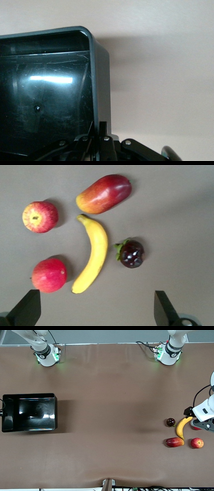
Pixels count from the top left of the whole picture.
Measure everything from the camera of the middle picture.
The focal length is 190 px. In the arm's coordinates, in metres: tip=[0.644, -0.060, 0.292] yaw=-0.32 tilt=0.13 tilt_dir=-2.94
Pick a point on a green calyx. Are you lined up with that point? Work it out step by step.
Green calyx: at (119, 248)
Spot straight below the gripper: (119, 234)
Offset right in the image ≈ 0.002 m
Offset up in the image ≈ -0.027 m
Image right, in the arm's axes = (cos(yaw), sin(yaw)) = (cos(-0.32), sin(-0.32)) = (0.949, -0.315)
Image up, in the arm's axes = (-sin(yaw), cos(yaw)) = (0.315, 0.949)
Move = offset right · image right + offset up · image up = 0.002 · (0.949, -0.315) + (-0.027) · (0.315, 0.949) = (-0.007, -0.026) m
Goal = tip + move = (0.644, -0.060) + (-0.007, -0.026) = (0.637, -0.086) m
Distance to move = √((-0.007)² + (-0.026)²) = 0.027 m
Lined up (within 0.02 m)? 0.027 ≥ 0.02, so no
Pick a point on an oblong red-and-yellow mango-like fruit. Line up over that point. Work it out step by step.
Oblong red-and-yellow mango-like fruit: at (104, 193)
Spot straight below the gripper: (119, 234)
Offset right in the image ≈ -0.025 m
Offset up in the image ≈ 0.093 m
Image right, in the arm's axes = (cos(yaw), sin(yaw)) = (cos(-0.32), sin(-0.32)) = (0.949, -0.315)
Image up, in the arm's axes = (-sin(yaw), cos(yaw)) = (0.315, 0.949)
Move = offset right · image right + offset up · image up = -0.025 · (0.949, -0.315) + 0.093 · (0.315, 0.949) = (0.006, 0.096) m
Goal = tip + move = (0.644, -0.060) + (0.006, 0.096) = (0.650, 0.036) m
Distance to move = √(0.006² + 0.096²) = 0.096 m
Already lined up (within 0.02 m)? 0.096 ≥ 0.02, so no
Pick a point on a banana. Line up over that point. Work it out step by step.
Banana: at (91, 255)
Spot straight below the gripper: (119, 234)
Offset right in the image ≈ -0.060 m
Offset up in the image ≈ -0.044 m
Image right, in the arm's axes = (cos(yaw), sin(yaw)) = (cos(-0.32), sin(-0.32)) = (0.949, -0.315)
Image up, in the arm's axes = (-sin(yaw), cos(yaw)) = (0.315, 0.949)
Move = offset right · image right + offset up · image up = -0.060 · (0.949, -0.315) + (-0.044) · (0.315, 0.949) = (-0.071, -0.023) m
Goal = tip + move = (0.644, -0.060) + (-0.071, -0.023) = (0.573, -0.083) m
Distance to move = √((-0.071)² + (-0.023)²) = 0.075 m
Already lined up (within 0.02 m)? 0.075 ≥ 0.02, so no
